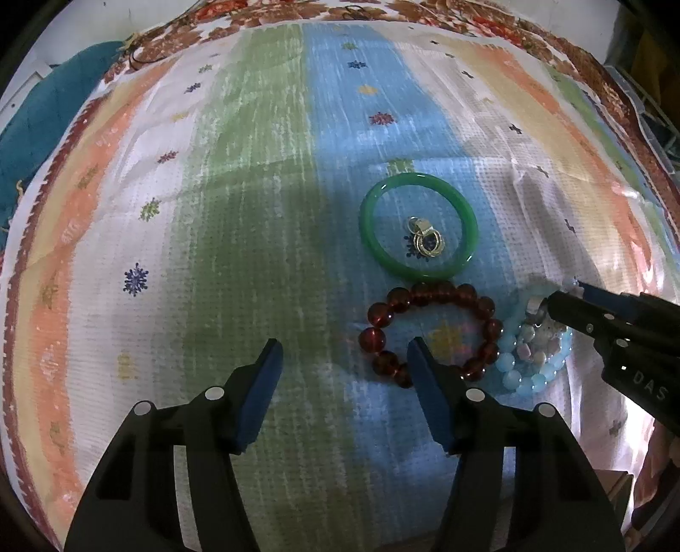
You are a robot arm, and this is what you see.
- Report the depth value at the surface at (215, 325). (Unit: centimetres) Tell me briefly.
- About 12.8 centimetres.
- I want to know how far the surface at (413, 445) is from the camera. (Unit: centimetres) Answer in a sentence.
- The depth is 11.0 centimetres.
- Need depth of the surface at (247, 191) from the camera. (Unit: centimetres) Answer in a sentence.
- The surface at (247, 191) sits about 15.9 centimetres away.
